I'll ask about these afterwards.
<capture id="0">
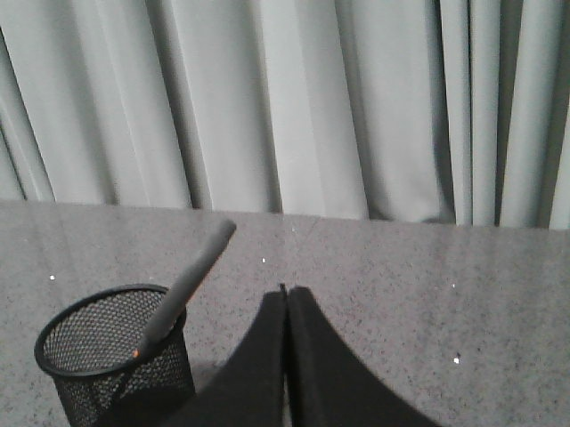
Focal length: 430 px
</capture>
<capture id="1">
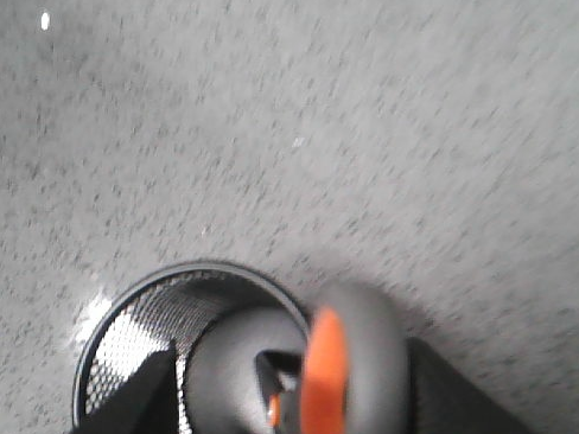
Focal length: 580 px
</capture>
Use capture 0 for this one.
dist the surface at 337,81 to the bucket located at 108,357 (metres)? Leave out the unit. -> 0.420
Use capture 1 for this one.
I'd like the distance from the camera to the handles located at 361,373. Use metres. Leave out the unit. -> 0.103
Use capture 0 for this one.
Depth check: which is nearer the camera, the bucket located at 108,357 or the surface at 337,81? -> bucket located at 108,357
